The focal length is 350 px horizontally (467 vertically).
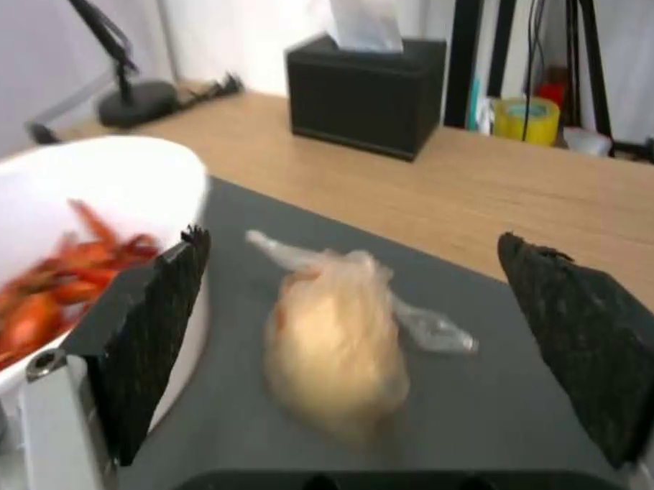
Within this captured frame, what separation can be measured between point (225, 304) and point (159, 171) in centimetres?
9.6

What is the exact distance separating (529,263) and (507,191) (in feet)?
0.95

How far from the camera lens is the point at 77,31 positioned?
796 millimetres

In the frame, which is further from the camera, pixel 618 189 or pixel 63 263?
pixel 618 189

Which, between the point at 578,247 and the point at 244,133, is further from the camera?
the point at 244,133

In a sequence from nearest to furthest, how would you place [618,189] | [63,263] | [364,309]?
[364,309], [63,263], [618,189]

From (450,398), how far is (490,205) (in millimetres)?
190

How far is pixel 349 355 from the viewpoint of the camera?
7.36 inches

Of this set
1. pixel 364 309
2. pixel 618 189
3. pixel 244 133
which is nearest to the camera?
pixel 364 309

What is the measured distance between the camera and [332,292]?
7.63 inches

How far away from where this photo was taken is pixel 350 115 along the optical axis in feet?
1.55

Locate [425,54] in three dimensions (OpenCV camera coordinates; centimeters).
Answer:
(12.4, -18.0, 43.7)

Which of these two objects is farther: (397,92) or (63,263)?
(397,92)

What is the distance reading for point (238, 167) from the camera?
43.5 centimetres

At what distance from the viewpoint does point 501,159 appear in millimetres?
411

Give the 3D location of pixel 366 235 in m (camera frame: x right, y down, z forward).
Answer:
(0.037, -0.007, 0.328)

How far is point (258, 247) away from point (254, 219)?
0.04m

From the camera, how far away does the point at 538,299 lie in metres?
0.10

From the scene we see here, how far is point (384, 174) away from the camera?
401mm

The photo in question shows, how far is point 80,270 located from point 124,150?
8.0cm

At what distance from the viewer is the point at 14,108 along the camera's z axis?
2.415ft

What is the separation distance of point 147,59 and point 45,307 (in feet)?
2.27

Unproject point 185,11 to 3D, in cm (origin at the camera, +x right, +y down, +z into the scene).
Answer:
(-29.9, -37.1, 73.0)
